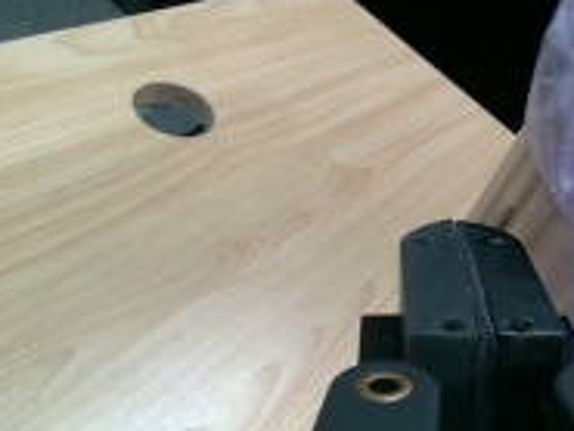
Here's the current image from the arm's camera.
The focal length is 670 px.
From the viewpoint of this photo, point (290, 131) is 45 centimetres away.
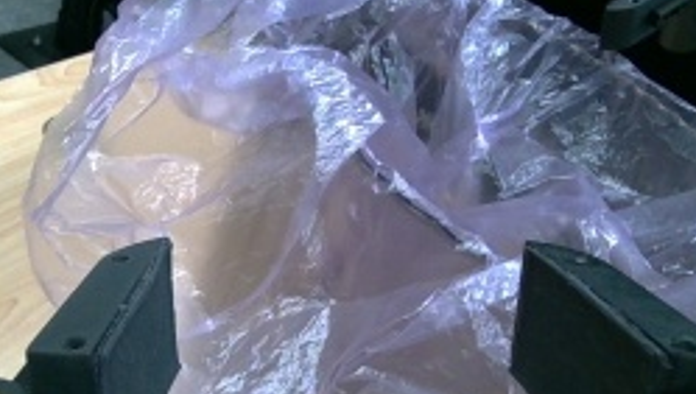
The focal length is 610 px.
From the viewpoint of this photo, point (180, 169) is 15 centimetres away.
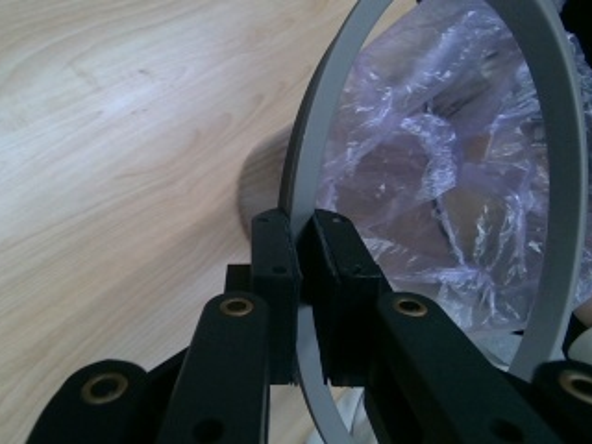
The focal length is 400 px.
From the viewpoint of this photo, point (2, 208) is 31 centimetres away.
